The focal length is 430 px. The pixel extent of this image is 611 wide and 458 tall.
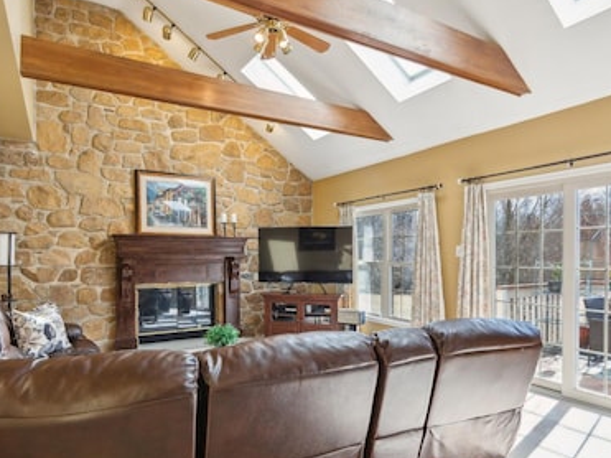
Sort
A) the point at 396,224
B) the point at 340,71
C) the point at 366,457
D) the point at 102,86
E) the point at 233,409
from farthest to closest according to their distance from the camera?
the point at 396,224 > the point at 340,71 > the point at 102,86 > the point at 366,457 > the point at 233,409

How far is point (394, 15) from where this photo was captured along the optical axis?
3029 millimetres

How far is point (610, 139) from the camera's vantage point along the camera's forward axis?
131 inches

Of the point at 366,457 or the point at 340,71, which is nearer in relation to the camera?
the point at 366,457

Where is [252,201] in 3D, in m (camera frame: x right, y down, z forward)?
(-0.78, -0.39, 6.57)

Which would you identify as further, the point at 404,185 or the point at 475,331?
the point at 404,185

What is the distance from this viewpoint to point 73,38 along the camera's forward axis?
546 cm

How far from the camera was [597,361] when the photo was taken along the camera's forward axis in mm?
3424

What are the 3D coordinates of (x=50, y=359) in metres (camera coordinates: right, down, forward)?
(-0.83, 0.43, 1.40)

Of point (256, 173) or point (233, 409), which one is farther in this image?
point (256, 173)

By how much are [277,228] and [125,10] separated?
3355 mm

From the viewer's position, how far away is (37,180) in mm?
5183

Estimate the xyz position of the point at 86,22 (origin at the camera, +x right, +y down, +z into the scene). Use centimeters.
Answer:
(-271, -254, 557)

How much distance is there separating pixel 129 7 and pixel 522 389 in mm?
5916

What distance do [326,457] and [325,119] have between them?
376cm

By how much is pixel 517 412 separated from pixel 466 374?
597 mm

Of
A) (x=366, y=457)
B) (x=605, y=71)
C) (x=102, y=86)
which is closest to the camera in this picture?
(x=366, y=457)

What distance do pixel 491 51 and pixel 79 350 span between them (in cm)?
407

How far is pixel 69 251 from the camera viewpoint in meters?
5.33

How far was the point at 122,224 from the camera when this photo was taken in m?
5.63

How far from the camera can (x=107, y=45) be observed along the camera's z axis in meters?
5.67

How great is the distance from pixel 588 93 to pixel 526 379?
95.7 inches

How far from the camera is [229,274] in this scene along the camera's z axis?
20.0ft
